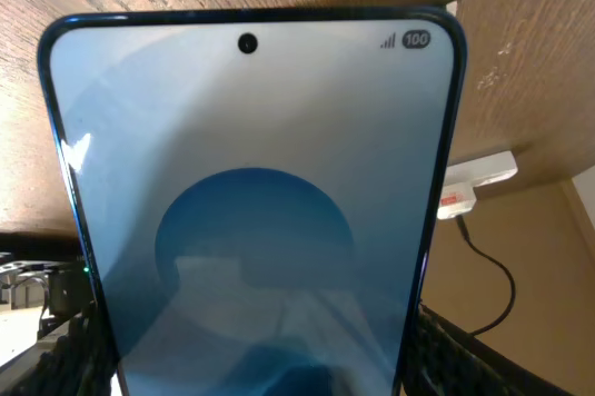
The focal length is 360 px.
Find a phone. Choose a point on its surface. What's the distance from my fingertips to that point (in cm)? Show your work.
Where the fingertips would meet: at (257, 324), depth ≈ 9.5 cm
Phone: at (254, 122), depth ≈ 6.9 cm
Ahead = object depth − fingertip depth = 6.9 − 9.5 = -2.6 cm
Right of the fingertips ≈ 0.0 cm
Down from the fingertips ≈ -4.8 cm
Distance = √(ahead² + right² + down²) = √((-2.6)² + 0.0² + (-4.8)²) = 5.5 cm
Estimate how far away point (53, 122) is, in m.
0.070
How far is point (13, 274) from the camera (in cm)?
44.0
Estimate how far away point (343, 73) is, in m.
0.065
